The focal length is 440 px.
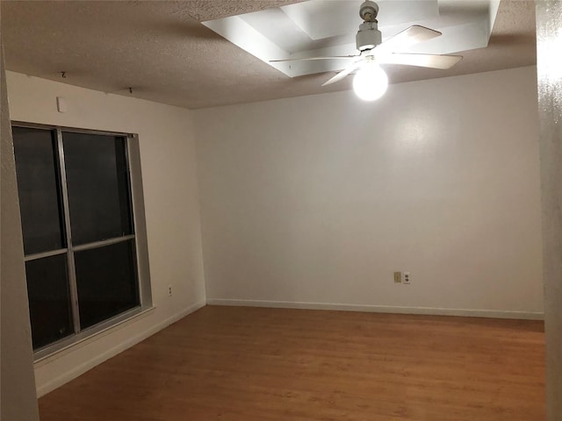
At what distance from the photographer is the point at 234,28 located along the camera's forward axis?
9.38ft

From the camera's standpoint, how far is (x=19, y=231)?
2.92 feet

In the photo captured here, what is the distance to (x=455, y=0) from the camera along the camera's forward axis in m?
2.98

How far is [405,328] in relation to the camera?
428 centimetres

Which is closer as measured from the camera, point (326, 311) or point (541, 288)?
point (541, 288)

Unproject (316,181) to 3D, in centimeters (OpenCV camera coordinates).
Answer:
(40, -32, 495)

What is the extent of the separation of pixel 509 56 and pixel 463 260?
6.50 feet

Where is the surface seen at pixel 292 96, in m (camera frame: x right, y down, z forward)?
(0.13, -1.27, 4.90)

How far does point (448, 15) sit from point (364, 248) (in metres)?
2.46

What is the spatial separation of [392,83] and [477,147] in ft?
3.49

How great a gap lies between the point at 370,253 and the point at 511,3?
289cm

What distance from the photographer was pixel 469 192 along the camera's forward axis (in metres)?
4.42

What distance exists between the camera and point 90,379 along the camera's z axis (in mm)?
3561

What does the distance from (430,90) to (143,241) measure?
331 centimetres

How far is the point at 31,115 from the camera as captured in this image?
329 cm

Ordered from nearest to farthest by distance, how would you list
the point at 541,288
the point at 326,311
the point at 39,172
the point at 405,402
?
1. the point at 405,402
2. the point at 39,172
3. the point at 541,288
4. the point at 326,311

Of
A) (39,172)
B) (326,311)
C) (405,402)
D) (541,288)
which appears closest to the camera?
(405,402)

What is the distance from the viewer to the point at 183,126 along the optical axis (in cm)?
522

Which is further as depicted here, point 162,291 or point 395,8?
point 162,291

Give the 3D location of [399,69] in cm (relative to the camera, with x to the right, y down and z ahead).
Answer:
(105, -125, 389)

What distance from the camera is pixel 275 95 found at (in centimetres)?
474

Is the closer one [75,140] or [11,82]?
[11,82]

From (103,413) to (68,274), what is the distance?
1.23 metres
